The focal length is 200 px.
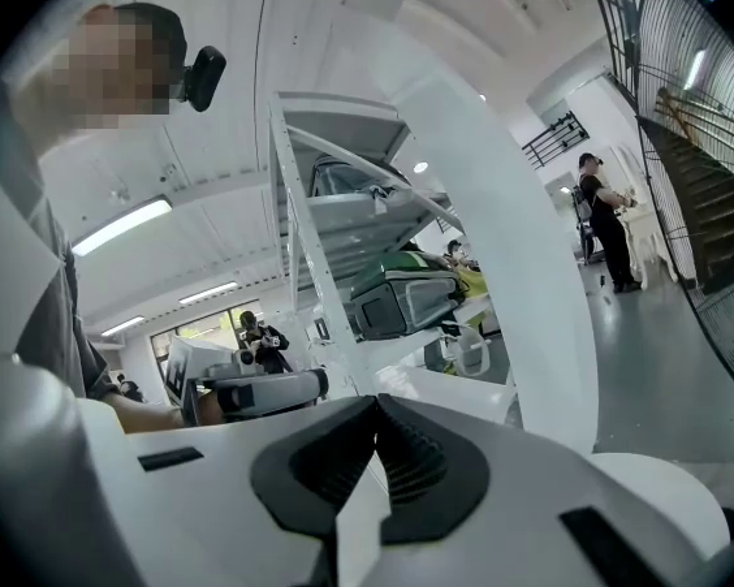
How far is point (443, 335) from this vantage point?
0.471 metres

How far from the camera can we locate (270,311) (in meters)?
4.337

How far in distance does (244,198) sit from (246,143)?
79.9 cm

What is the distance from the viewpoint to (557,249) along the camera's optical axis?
13.45 inches

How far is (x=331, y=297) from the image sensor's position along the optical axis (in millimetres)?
400

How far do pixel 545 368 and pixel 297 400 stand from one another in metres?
0.628

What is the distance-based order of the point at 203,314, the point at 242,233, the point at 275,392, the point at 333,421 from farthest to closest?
1. the point at 203,314
2. the point at 242,233
3. the point at 275,392
4. the point at 333,421

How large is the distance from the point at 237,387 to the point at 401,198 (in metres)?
0.525

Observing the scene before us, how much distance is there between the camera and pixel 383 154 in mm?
919

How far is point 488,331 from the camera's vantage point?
2.220 metres

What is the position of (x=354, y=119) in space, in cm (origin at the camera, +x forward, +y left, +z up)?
(65.3, 6.1, 71.0)

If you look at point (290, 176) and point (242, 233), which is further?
point (242, 233)

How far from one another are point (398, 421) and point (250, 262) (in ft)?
13.255

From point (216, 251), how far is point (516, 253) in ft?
12.472

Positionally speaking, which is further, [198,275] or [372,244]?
[198,275]

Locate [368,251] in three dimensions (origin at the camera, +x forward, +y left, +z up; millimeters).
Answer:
(1099, -10, 236)

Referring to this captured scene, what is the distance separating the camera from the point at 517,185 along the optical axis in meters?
0.381

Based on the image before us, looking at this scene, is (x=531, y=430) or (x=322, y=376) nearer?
(x=322, y=376)

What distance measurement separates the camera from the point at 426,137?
54.3 cm

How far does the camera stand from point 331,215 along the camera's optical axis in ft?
1.904

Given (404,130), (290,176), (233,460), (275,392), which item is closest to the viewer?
(233,460)

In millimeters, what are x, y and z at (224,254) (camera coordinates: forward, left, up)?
(3012, 2478, 686)

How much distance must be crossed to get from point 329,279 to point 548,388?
0.675 m
